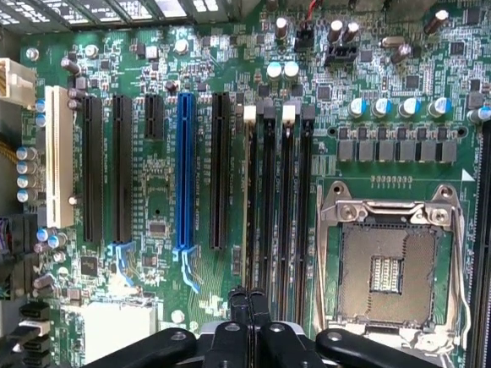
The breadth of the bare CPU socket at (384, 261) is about 4.7 cm.
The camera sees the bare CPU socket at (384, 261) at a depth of 18.5 cm.
